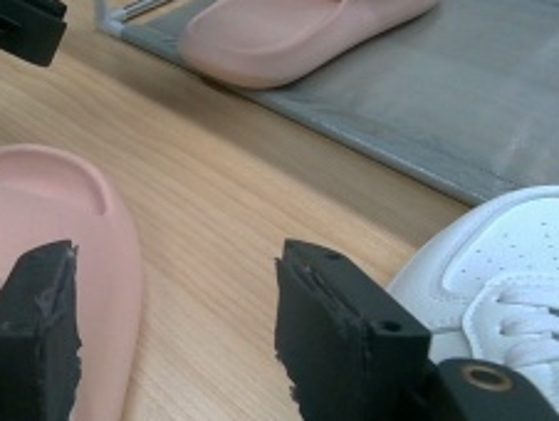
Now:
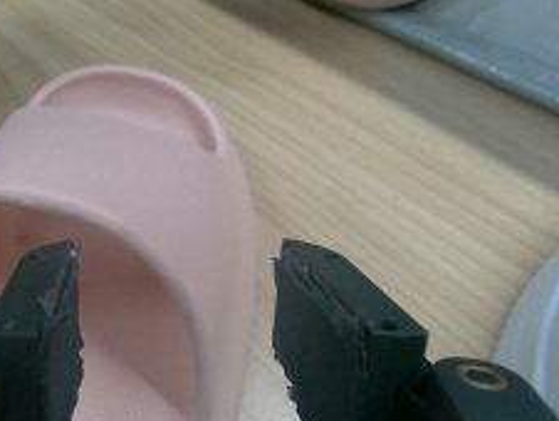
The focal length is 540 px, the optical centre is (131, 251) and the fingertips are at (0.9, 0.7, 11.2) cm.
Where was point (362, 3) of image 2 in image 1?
[247, 84]
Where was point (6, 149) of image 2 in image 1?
out of view
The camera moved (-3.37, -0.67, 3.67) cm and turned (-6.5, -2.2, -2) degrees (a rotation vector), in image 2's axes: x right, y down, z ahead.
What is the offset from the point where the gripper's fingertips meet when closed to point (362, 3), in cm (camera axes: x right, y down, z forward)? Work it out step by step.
In image 1: (247, 84)
Lens distortion: small
With the camera's turn undone = (247, 84) rotated by (6.5, 2.2, 2) degrees = (282, 17)
Parallax in x = 282 - 362 = -80 px
Pixels from centre = 282 - 131 = 151 px
Depth = (focal length * move right - pixels from centre * move ahead) / parallax = (540 * (-3.37) - 151 * 3.67) / (-80) = (-1819.8 - 554.17) / (-80) = -2373.97 / (-80) = 29.7 cm
Right of the camera ≈ 12.8 cm
Down from the camera ≈ -13.7 cm
Offset = (right, down, depth) - fingertips = (12.8, -13.7, 29.7) - (0.9, 0.7, 11.2) = (11.9, -14.4, 18.5) cm
Would the fingertips close on that exact spot? no
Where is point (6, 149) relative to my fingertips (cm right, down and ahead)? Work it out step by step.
In image 1: out of view, so can't triangulate
Depth by eye ≈ 15.4 cm
Right of the camera = (x - centre x) * depth / focal length = (6 - 131) * 15.4 / 540 = -3.6 cm
Down from the camera = (y - centre y) * depth / focal length = (149 - 251) * 15.4 / 540 = -2.9 cm
Offset = (right, down, depth) - fingertips = (-3.6, -2.9, 15.4) - (0.9, 0.7, 11.2) = (-4.5, -3.6, 4.2) cm
Would the fingertips close on that exact spot? no
